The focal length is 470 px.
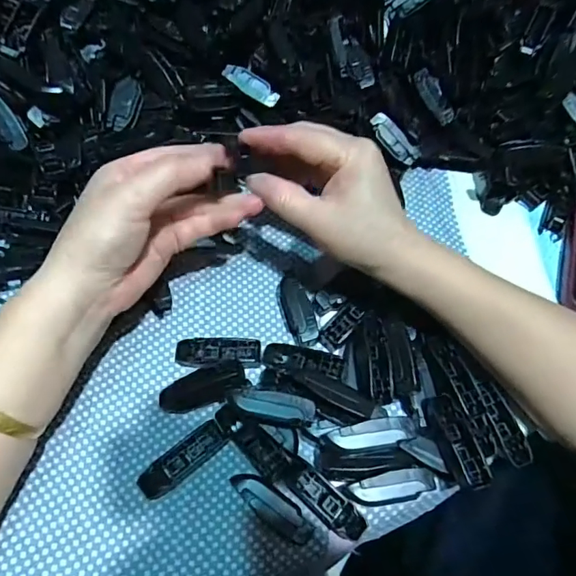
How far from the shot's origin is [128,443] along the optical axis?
11.57 inches

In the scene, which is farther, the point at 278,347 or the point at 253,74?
the point at 253,74

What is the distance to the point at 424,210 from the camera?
39.1 cm

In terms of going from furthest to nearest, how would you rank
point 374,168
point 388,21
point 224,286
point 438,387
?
point 388,21 → point 224,286 → point 438,387 → point 374,168

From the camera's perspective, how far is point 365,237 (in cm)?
27.3

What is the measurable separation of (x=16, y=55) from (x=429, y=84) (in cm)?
30.6

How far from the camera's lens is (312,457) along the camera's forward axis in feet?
0.977

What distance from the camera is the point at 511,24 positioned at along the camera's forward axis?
0.370 meters

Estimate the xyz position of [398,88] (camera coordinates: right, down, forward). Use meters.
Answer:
(0.092, -0.166, 0.389)

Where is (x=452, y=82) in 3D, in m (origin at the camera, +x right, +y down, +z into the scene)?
(0.130, -0.163, 0.372)

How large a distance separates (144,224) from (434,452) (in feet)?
0.713

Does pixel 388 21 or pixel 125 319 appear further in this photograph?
pixel 388 21

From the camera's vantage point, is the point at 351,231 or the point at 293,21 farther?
the point at 293,21

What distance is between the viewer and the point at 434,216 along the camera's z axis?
0.389m

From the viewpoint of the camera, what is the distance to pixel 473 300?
0.286 meters

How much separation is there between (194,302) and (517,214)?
0.278 m

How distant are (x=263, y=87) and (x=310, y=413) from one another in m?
0.254

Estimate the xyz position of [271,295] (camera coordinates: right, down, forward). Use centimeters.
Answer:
(-1.2, 0.6, 34.6)

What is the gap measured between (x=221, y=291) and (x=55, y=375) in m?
0.130

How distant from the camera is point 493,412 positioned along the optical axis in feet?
1.021

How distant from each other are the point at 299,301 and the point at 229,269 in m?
0.063

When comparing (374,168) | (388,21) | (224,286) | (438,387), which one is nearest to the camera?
(374,168)

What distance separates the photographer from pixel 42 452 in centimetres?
28.8
